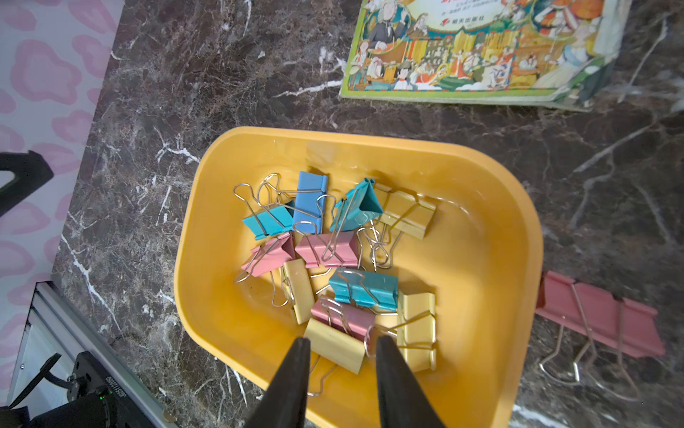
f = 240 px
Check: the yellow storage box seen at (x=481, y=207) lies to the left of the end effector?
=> No.
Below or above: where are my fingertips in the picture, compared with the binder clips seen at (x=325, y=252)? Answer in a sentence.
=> In the picture, the fingertips are below the binder clips seen at (x=325, y=252).
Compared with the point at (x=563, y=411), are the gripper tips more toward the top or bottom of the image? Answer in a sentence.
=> The gripper tips are nearer the top of the image than the point at (x=563, y=411).
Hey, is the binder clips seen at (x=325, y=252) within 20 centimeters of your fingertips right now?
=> Yes.
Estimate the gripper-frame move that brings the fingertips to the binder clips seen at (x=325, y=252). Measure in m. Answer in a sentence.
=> It's 0.014 meters to the left, 0.032 meters down and 0.109 meters forward in the gripper's frame.
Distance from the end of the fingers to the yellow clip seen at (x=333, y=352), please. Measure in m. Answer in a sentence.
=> The separation between the fingertips and the yellow clip seen at (x=333, y=352) measures 0.101 meters.
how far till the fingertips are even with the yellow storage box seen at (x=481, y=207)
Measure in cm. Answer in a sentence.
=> The fingertips would draw level with the yellow storage box seen at (x=481, y=207) after a forward move of 8.7 centimeters.
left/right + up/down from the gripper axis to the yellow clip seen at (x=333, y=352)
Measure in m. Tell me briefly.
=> Move 0.005 meters to the left and 0.082 meters down.
